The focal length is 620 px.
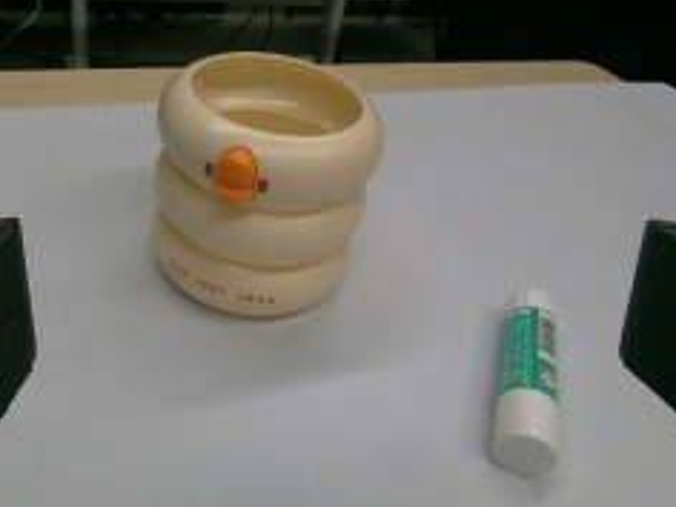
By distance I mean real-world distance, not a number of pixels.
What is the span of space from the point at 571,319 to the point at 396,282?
3.95 inches

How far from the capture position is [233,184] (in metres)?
0.244

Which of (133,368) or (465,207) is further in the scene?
(465,207)

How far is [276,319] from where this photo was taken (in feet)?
1.011

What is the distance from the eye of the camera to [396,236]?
0.383 metres

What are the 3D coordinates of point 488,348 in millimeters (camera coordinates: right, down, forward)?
(76, 48, 327)

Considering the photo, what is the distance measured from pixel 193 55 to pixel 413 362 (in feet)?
6.231

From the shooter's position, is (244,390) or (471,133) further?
(471,133)

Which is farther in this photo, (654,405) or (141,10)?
(141,10)

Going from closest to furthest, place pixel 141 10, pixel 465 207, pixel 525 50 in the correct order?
1. pixel 465 207
2. pixel 525 50
3. pixel 141 10

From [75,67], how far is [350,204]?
5.301 feet

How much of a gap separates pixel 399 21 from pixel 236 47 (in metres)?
0.878

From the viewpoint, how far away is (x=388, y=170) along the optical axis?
439 millimetres

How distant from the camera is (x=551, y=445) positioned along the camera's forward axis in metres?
0.264

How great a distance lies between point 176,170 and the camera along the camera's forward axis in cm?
26.3

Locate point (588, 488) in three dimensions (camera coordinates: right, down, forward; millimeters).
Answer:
(106, 100, 276)

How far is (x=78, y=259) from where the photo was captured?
12.13 inches

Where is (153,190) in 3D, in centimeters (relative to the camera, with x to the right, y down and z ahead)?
(-11.1, -3.8, 36.5)

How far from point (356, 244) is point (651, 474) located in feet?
0.597

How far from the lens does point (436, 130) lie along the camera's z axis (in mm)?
503

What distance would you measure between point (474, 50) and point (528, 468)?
56.26 inches

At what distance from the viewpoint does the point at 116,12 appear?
2032 mm

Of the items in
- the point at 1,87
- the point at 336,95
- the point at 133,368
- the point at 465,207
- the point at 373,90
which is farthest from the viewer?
the point at 373,90
